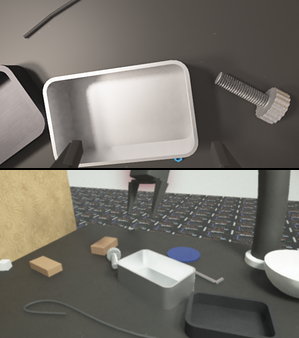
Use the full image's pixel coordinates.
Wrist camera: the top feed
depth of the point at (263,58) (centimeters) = 28
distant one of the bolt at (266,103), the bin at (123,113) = bin
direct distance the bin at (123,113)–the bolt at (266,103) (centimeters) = 17
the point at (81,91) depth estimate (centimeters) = 31
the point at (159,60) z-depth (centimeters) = 29
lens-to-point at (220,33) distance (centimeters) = 28
